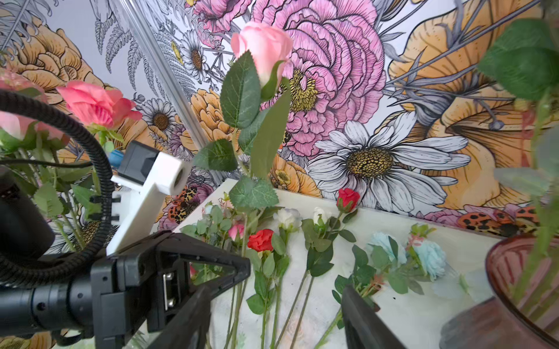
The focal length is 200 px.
If the dark vase were shoved to the left across the picture, would it head toward the edge or the middle? The middle
Which image half, right or left, should the arm drop a lid in so it shares a side with the dark vase? Right
If the left half of the photo were blacked out, could you still see the pale blue bloom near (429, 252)? Yes
If something struck the pale blue bloom on its right as seen in the photo, would the pale blue bloom move toward the edge or the middle of the frame? The middle
Is the claim 'the dark vase is nearer the camera than the pale blue bloom' true? Yes
